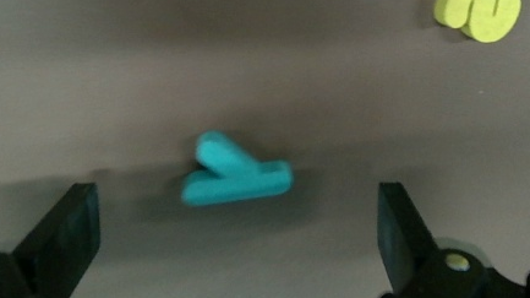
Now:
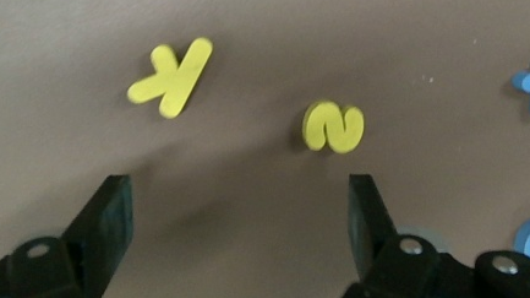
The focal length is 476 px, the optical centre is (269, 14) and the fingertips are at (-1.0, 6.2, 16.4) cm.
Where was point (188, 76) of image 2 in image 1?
out of view
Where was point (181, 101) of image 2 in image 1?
out of view
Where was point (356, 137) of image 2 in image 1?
[504, 29]
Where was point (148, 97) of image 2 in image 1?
out of view
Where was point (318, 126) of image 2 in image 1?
[465, 0]
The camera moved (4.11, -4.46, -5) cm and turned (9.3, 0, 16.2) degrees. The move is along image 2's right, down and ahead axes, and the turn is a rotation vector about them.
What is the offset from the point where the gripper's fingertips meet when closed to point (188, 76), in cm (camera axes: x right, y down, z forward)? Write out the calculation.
Match in image 1: out of view, so can't triangulate
Depth by eye ≈ 18.7 cm
Right of the camera = (x - centre x) * depth / focal length = (188 - 269) * 18.7 / 476 = -3.2 cm
Down from the camera = (y - centre y) * depth / focal length = (76 - 14) * 18.7 / 476 = 2.4 cm
Offset = (right, down, depth) - fingertips = (-3.2, 2.4, 18.7) - (-1.0, 6.2, 16.4) = (-2.2, -3.8, 2.3) cm
Would closing now pinch that exact spot? no
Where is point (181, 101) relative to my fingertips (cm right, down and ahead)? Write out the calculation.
Match in image 1: out of view, so can't triangulate
Depth by eye ≈ 18.7 cm
Right of the camera = (x - centre x) * depth / focal length = (181 - 269) * 18.7 / 476 = -3.5 cm
Down from the camera = (y - centre y) * depth / focal length = (101 - 14) * 18.7 / 476 = 3.4 cm
Offset = (right, down, depth) - fingertips = (-3.5, 3.4, 18.7) - (-1.0, 6.2, 16.4) = (-2.5, -2.8, 2.3) cm
Would closing now pinch that exact spot? no
